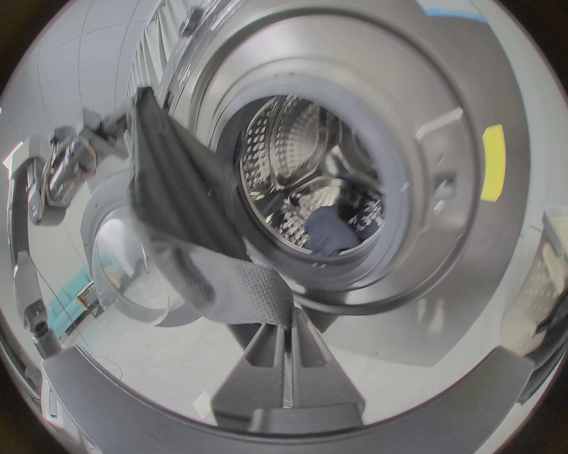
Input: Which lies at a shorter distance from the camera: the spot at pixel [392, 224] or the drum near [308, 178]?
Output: spot at pixel [392, 224]
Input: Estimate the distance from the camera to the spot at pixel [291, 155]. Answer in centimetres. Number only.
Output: 49.2
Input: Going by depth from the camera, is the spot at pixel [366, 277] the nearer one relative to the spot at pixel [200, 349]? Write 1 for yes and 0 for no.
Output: 1
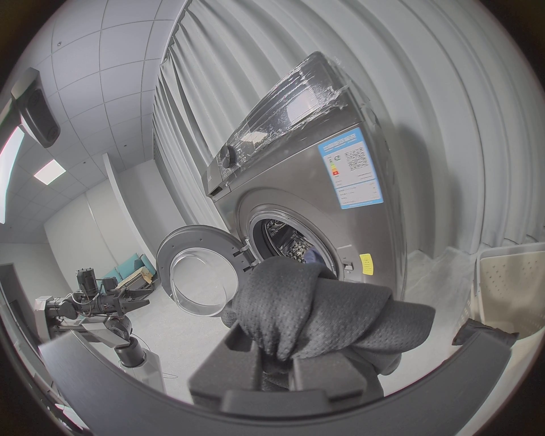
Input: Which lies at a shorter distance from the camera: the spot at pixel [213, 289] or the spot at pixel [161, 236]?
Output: spot at pixel [213, 289]
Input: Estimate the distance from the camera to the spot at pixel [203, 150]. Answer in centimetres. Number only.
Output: 133.7
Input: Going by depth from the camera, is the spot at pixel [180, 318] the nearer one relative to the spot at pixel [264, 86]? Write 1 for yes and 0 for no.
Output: 0
